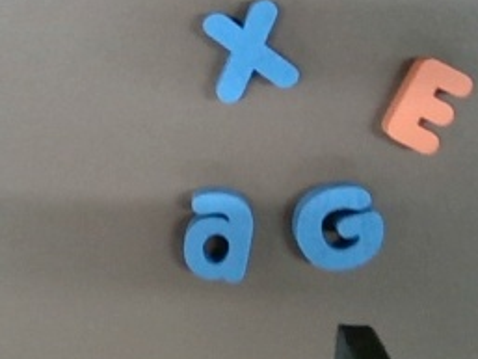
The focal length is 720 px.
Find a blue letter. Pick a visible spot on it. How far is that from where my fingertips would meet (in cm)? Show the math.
Where the fingertips would meet: pixel (124, 358), depth ~ 16.4 cm
Blue letter: pixel (331, 207), depth ~ 26.3 cm
Forward = object depth - fingertip depth = 26.3 - 16.4 = 9.9 cm
Right of the fingertips ~ 7.0 cm
Down from the fingertips ~ -1.8 cm
Distance = sqrt(forward**2 + right**2 + down**2) = sqrt(9.9**2 + 7.0**2 + (-1.8)**2) = 12.3 cm
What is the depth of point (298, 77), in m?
0.254
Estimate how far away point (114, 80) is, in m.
0.262
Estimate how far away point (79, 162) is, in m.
0.267
